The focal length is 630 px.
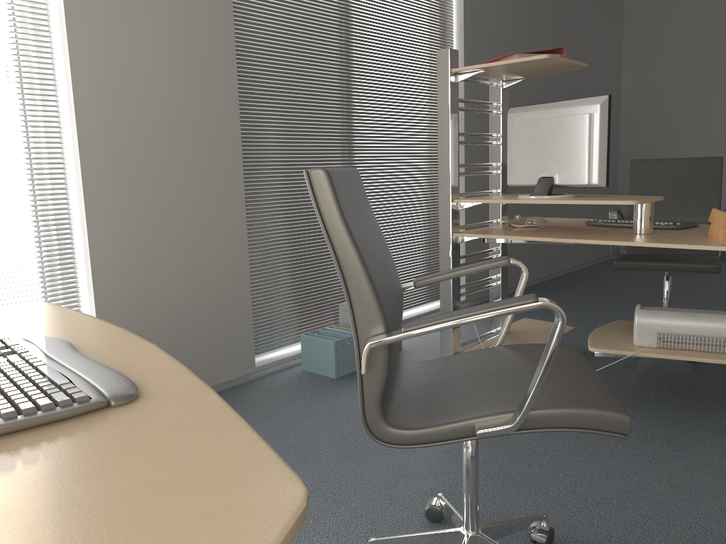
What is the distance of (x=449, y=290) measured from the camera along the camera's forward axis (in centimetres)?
301

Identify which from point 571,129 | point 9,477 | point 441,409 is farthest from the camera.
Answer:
point 571,129

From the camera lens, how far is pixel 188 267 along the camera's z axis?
2891 mm

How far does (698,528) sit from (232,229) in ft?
7.35

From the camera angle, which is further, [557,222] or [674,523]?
[557,222]

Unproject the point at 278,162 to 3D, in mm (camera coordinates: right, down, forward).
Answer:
(-445, -580, 3331)

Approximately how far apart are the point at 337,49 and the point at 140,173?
58.6 inches

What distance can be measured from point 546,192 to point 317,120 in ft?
4.58

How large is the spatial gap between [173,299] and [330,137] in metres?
1.36

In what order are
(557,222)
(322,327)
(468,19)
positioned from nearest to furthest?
(557,222)
(322,327)
(468,19)

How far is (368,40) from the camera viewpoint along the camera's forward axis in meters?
3.79

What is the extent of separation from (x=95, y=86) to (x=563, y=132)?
6.37 ft

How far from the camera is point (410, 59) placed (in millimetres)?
4093

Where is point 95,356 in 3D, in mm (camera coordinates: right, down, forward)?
(-468, 148, 1099)

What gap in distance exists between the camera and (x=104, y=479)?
2.13 ft

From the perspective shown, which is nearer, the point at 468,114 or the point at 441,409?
the point at 441,409

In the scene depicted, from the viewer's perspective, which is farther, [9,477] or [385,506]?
[385,506]

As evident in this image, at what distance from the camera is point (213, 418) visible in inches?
31.7

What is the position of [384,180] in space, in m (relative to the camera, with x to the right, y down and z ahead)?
(0.14, -0.59, 4.01)

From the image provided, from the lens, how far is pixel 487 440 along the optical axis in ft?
7.88

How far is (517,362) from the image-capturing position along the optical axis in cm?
159

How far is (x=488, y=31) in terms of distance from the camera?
15.2 feet

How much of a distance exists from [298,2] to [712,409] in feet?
9.19
